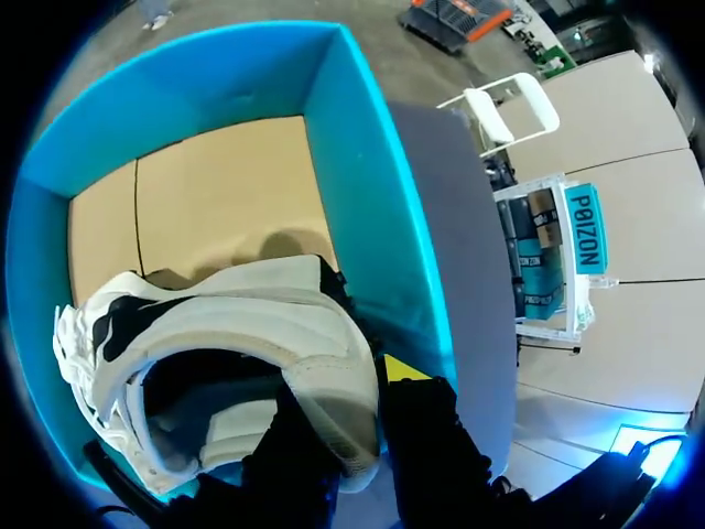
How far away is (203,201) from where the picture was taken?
18.1cm

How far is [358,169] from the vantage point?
5.90 inches

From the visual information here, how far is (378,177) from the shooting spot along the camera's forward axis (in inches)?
5.20

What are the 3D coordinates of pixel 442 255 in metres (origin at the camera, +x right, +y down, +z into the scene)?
(0.102, -0.022, 0.307)

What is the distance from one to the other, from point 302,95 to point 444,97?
1.960m

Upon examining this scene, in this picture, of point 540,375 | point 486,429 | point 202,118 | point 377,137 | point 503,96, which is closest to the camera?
point 377,137

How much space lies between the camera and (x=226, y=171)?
0.624 feet

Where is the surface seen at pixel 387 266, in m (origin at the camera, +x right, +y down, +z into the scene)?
(0.013, -0.003, 0.153)

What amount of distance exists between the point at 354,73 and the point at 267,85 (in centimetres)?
10.1

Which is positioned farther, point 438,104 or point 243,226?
point 438,104

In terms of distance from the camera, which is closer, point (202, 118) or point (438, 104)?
point (202, 118)

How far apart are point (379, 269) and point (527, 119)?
7.394ft

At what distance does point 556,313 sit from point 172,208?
163.1 centimetres

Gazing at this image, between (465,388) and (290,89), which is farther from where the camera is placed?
(465,388)

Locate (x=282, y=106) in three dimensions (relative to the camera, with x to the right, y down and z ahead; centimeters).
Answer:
(-9.3, -18.0, 19.4)

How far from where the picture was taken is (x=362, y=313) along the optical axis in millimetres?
217

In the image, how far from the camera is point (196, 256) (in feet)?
0.588

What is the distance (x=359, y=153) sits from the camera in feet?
0.467

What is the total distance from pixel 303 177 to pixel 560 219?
1096 mm

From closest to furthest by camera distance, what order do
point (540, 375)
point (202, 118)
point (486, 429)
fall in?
1. point (202, 118)
2. point (486, 429)
3. point (540, 375)

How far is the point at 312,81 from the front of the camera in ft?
0.543

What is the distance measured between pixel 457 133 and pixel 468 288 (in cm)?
27.2

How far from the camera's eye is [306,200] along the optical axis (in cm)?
22.7
